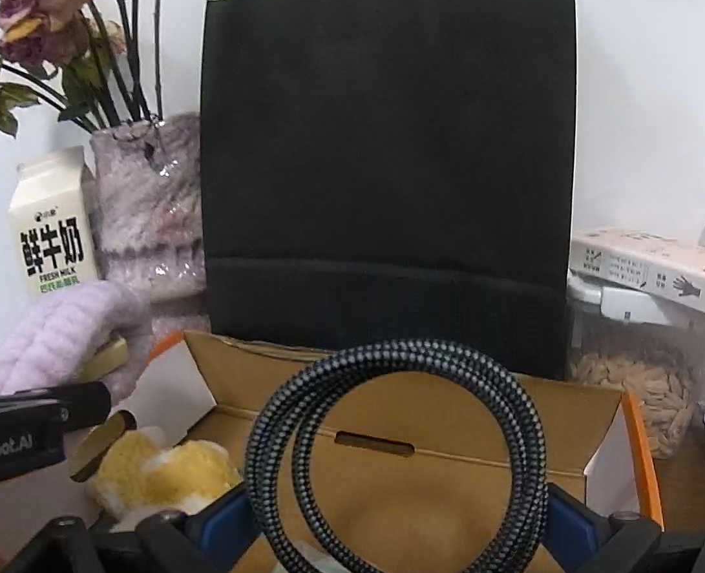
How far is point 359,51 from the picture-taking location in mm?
268

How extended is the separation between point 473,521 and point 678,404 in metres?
0.161

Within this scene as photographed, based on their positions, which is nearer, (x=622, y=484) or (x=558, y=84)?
(x=622, y=484)

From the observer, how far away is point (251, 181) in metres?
0.321

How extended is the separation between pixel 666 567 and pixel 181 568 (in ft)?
0.289

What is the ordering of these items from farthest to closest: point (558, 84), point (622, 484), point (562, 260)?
1. point (562, 260)
2. point (558, 84)
3. point (622, 484)

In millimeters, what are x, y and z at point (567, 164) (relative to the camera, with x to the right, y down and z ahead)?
(111, -69, 231)

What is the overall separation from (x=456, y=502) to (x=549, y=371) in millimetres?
99

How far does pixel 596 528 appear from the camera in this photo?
85 millimetres

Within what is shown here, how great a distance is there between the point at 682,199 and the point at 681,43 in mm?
130

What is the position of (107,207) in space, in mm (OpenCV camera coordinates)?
(-198, -71, 352)

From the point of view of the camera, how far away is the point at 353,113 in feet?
0.920

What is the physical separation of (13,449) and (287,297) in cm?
23.5

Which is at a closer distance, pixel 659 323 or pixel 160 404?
pixel 659 323

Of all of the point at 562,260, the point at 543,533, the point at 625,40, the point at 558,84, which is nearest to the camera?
the point at 543,533

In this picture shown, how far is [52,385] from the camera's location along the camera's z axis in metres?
0.161

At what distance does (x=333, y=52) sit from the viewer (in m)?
0.275

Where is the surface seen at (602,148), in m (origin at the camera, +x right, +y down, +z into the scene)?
(0.188, -0.116, 0.327)

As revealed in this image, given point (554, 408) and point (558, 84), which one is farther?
point (554, 408)

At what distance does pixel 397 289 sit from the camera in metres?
0.299

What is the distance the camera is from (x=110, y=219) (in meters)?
0.354

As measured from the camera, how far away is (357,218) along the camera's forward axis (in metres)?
0.299

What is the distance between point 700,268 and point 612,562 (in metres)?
0.223
